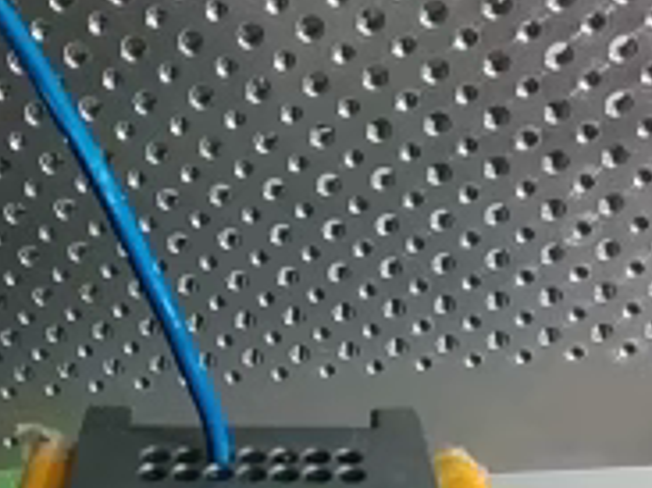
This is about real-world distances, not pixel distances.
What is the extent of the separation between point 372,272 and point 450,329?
4.1 cm

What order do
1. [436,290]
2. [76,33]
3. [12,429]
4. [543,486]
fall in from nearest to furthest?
[76,33], [436,290], [12,429], [543,486]

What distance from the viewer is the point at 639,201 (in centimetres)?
38.8

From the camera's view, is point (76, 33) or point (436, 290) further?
point (436, 290)

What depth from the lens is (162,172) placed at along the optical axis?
0.38m

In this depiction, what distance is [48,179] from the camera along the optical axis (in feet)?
1.26

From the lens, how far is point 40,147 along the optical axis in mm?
378

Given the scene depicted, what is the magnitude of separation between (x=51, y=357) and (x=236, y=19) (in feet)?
0.55

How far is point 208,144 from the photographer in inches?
15.04

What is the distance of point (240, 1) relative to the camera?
13.67 inches

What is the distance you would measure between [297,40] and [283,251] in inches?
3.28

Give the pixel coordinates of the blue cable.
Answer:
(94,169)

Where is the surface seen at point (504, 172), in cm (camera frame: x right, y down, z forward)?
(6.2, -2.5, 38.4)

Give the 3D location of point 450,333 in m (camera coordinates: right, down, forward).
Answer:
(0.049, 0.035, 0.423)

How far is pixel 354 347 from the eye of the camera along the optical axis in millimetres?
429

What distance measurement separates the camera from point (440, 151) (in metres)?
0.38

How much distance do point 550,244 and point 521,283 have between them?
2.0 cm

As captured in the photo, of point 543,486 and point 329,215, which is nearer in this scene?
point 329,215
